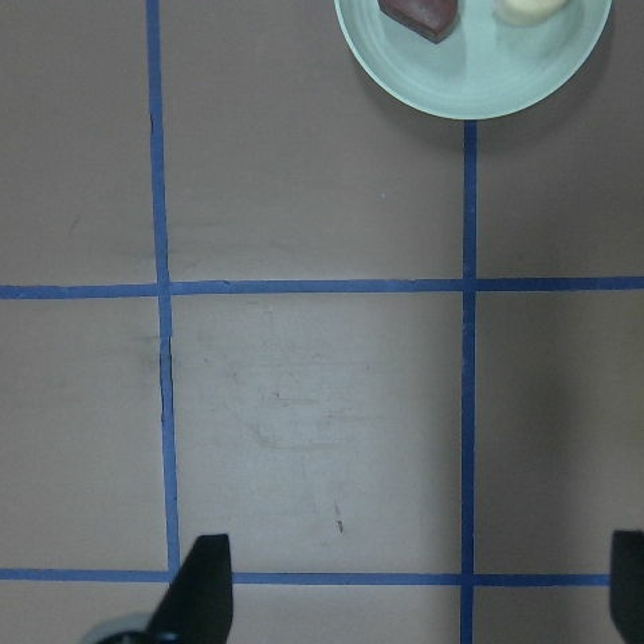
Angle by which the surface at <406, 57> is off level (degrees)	1 degree
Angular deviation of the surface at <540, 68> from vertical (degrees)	61 degrees
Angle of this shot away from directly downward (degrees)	8 degrees
